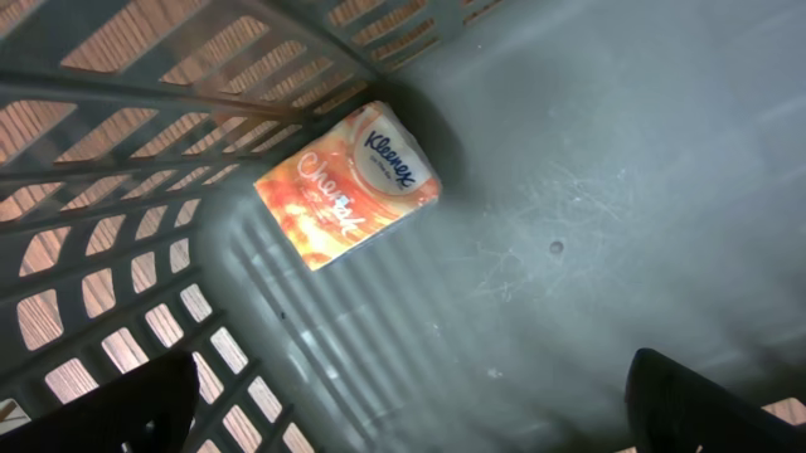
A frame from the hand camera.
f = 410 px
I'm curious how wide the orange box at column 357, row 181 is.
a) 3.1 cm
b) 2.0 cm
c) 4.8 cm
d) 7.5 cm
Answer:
c
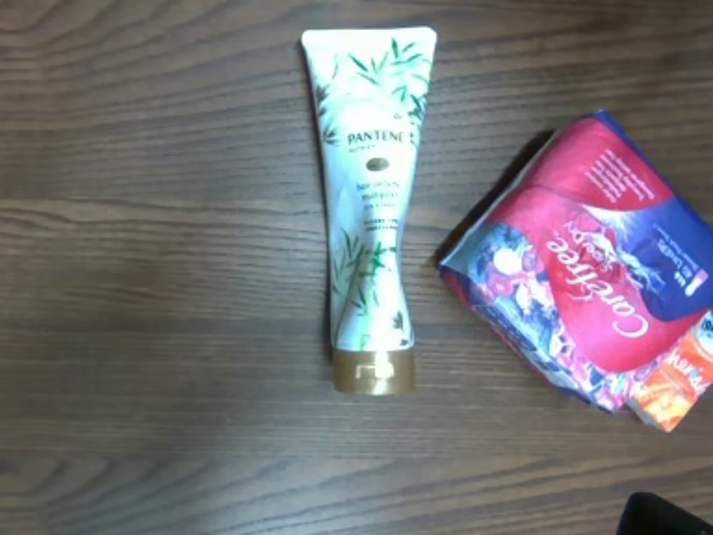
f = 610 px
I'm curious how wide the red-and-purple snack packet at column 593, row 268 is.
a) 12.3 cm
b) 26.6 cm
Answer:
a
